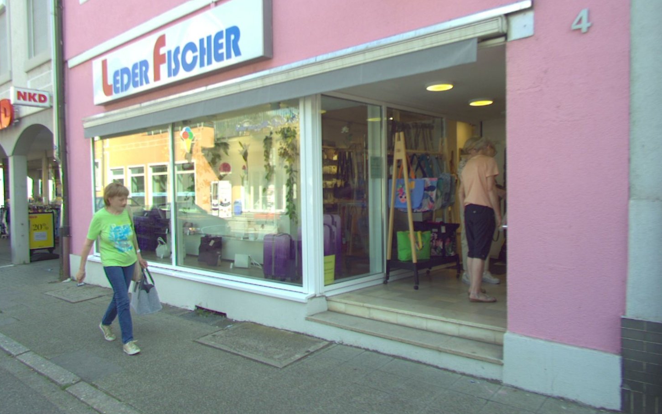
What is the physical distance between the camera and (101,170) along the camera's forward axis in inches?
307

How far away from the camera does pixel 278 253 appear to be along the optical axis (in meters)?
5.43

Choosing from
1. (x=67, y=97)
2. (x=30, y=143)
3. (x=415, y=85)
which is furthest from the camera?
(x=30, y=143)

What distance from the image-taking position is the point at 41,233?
11.0 meters

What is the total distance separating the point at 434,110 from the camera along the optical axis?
6286mm

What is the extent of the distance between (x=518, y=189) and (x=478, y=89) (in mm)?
2221

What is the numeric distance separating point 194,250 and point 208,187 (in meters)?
1.07

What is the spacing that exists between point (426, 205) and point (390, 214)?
48 cm

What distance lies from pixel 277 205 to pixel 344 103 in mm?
1660

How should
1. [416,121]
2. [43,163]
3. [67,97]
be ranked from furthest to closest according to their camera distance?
[43,163] → [67,97] → [416,121]

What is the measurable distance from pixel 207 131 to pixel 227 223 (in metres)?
1.59

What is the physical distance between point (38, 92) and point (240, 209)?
16.1 feet

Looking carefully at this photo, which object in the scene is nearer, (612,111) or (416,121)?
(612,111)

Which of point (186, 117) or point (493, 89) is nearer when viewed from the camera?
point (493, 89)

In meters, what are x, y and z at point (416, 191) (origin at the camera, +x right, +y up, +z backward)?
(0.97, 0.17, -5.24)

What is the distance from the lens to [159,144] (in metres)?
8.65

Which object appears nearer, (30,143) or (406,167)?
(406,167)

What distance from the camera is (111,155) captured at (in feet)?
25.8

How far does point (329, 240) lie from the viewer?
4.83 meters

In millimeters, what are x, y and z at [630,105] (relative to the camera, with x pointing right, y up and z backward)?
(1883, 623, -2948)

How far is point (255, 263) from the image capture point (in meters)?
6.62

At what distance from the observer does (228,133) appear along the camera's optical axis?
279 inches

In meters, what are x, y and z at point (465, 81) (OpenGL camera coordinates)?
(1.41, 1.28, -4.85)
